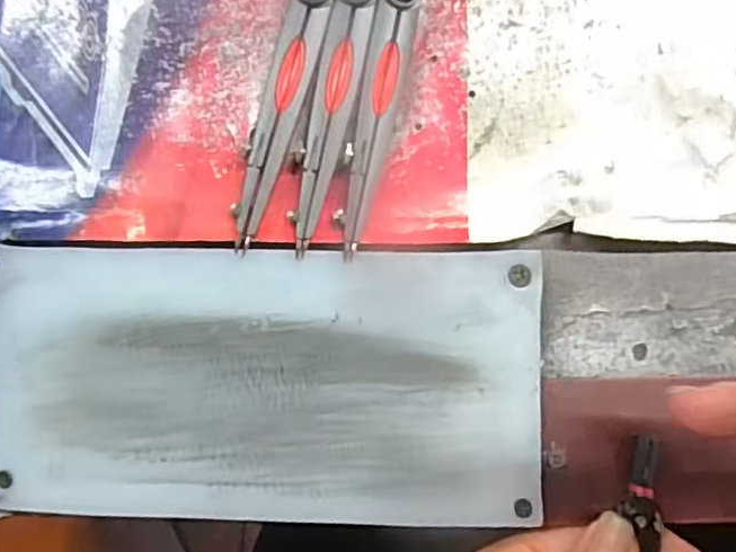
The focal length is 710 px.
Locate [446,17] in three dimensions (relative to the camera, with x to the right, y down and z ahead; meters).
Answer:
(0.029, -0.095, 0.254)

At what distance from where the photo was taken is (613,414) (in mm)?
261

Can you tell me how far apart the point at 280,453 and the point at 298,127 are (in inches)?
4.48

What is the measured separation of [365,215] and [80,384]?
116 mm

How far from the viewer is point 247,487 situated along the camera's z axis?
0.250 metres

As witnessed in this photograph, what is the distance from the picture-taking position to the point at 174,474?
0.248 metres

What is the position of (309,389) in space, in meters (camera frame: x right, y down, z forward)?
(-0.021, 0.039, 0.249)

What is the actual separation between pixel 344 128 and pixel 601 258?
0.105 metres

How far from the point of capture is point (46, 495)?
245 mm

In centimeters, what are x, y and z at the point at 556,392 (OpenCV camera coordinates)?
(6.6, 4.1, 26.0)

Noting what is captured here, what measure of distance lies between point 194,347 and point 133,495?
5.5 centimetres

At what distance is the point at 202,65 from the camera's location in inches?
9.96

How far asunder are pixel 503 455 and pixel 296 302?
88 millimetres

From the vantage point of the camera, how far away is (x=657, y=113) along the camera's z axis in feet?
0.848

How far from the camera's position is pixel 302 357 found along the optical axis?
9.79 inches

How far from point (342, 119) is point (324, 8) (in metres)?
0.041

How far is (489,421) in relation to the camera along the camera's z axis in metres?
0.250

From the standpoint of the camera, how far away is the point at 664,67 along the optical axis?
0.847 ft
